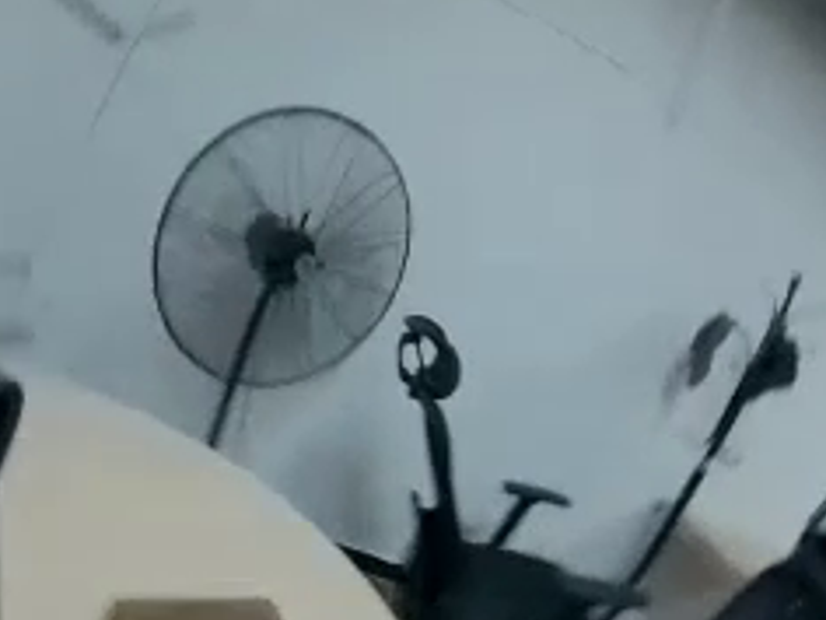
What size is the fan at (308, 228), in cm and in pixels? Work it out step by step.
Real span ~ 75.9 cm
Endpoints: (166, 322), (397, 170)
Span in the image = sqrt((397 - 166)**2 + (322 - 170)**2) = 277 px
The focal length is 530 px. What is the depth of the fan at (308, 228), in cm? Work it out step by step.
Depth = focal length * real span / span in the image = 530 * 75.9 / 277 = 145.2 cm
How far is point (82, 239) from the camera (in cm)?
166.8
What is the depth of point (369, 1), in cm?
151.2
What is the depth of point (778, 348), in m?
1.537
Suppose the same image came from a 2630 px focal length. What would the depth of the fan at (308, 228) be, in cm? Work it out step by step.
Depth = focal length * real span / span in the image = 2630 * 75.9 / 277 = 720.6 cm
